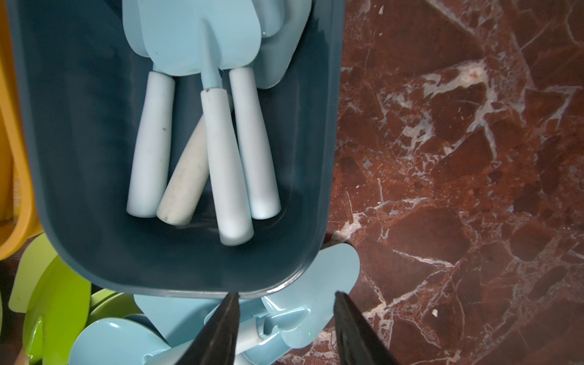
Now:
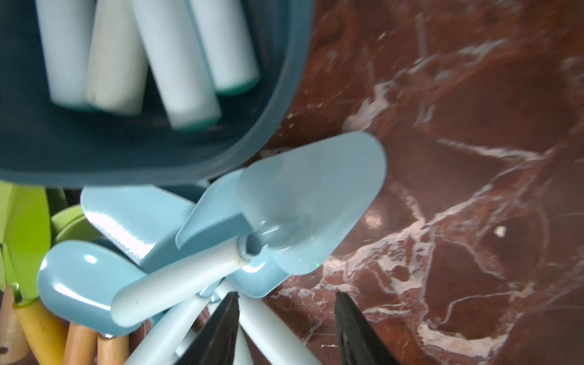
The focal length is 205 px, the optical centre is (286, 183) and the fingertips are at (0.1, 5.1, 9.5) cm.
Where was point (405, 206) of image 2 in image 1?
[373, 293]
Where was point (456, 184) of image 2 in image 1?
[405, 279]
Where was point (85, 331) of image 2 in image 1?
out of view
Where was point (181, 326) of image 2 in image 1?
out of view
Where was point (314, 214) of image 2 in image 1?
[313, 302]
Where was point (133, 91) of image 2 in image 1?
[191, 210]
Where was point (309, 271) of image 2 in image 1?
[305, 345]
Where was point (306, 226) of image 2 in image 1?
[307, 311]
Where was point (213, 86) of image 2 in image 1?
[251, 216]
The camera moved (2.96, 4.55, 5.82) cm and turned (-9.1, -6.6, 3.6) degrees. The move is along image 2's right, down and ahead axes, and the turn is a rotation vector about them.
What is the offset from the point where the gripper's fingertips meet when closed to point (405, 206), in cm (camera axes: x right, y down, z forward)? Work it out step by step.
Same point in image 1: (373, 293)
Lens distortion: small, but non-square pixels can throw off triangulation
Depth ≈ 13.7 cm
Right of the camera = (x − centre x) × depth / focal length = (405 − 286) × 13.7 / 205 = 8.0 cm
Down from the camera = (y − centre y) × depth / focal length = (206 − 183) × 13.7 / 205 = 1.5 cm
From the fingertips = (right, down, depth) − fingertips = (8.0, 1.5, 13.7) − (0.1, 5.1, 9.5) = (7.9, -3.6, 4.2) cm
If I closed now, would that point be between the fingertips? no
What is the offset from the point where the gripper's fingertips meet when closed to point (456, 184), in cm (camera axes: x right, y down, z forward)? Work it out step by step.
Same point in image 1: (405, 279)
Lens distortion: small, but non-square pixels can throw off triangulation
Depth ≈ 13.0 cm
Right of the camera = (x − centre x) × depth / focal length = (456 − 286) × 13.0 / 205 = 10.8 cm
Down from the camera = (y − centre y) × depth / focal length = (184 − 183) × 13.0 / 205 = 0.1 cm
From the fingertips = (right, down, depth) − fingertips = (10.8, 0.1, 13.0) − (0.1, 5.1, 9.5) = (10.7, -5.0, 3.5) cm
If I closed now, would that point be between the fingertips? no
